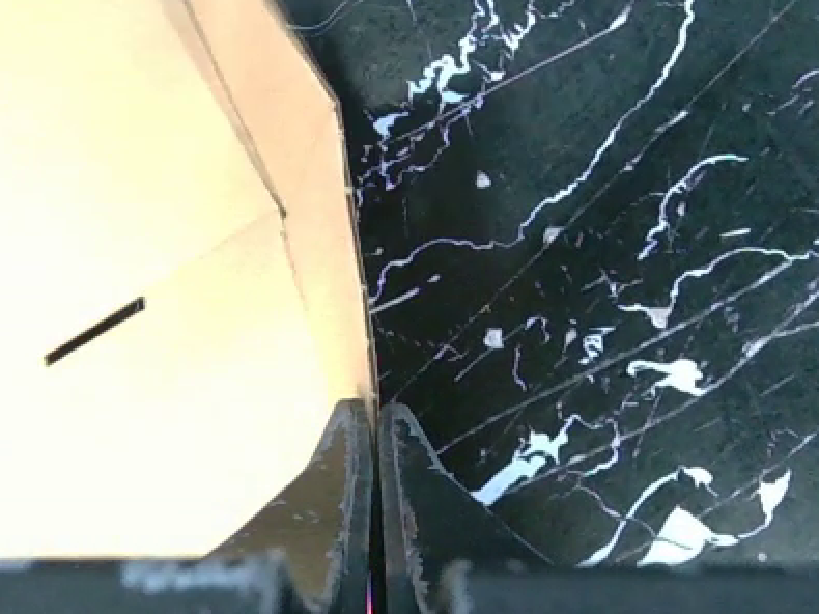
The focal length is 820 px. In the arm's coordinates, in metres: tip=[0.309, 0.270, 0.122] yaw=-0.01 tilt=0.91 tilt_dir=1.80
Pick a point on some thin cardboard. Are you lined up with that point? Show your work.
Thin cardboard: pixel (75, 137)
Where the gripper would land, going straight down: (483, 374)
Gap right in the image ~ -0.120 m
Gap up in the image ~ 0.074 m
Image right, in the arm's axes = (cos(yaw), sin(yaw)) = (cos(-0.01), sin(-0.01)) = (1.000, -0.010)
Image up, in the arm's axes = (-sin(yaw), cos(yaw)) = (0.010, 1.000)
Move = gap right * image right + gap up * image up = -0.120 * (1.000, -0.010) + 0.074 * (0.010, 1.000) = (-0.119, 0.075) m
New position = tip + move = (0.309, 0.270) + (-0.119, 0.075) = (0.190, 0.345) m
Distance to move = sqrt((-0.119)**2 + 0.075**2) = 0.141 m
Lined up (within 0.02 m)? 0.141 >= 0.02, so no
